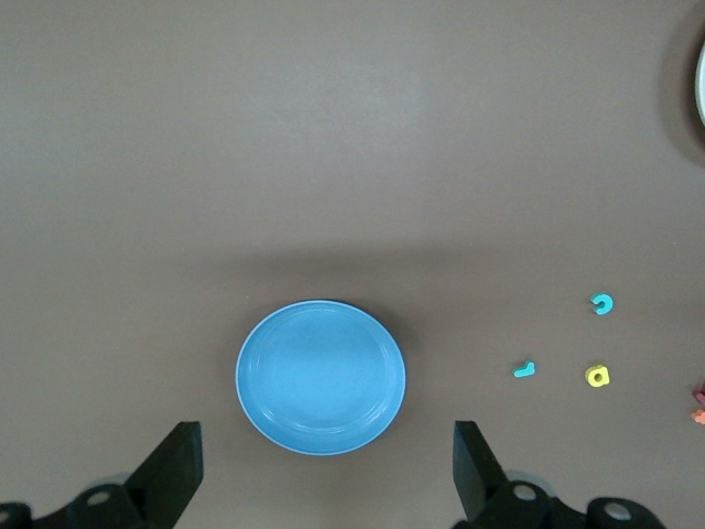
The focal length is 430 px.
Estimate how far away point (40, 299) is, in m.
0.498
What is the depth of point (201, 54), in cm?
44.0
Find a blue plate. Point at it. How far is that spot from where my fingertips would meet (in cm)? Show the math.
Where the fingertips would meet: pixel (329, 430), depth ≈ 16.4 cm
Blue plate: pixel (322, 375), depth ≈ 51.5 cm
Ahead = object depth − fingertip depth = 51.5 − 16.4 = 35.1 cm
Right of the fingertips ≈ -3.0 cm
Down from the fingertips ≈ 6.6 cm
Straight-line distance = √(ahead² + right² + down²) = √(35.1² + (-3.0)² + 6.6²) = 35.8 cm
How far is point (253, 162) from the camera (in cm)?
46.5
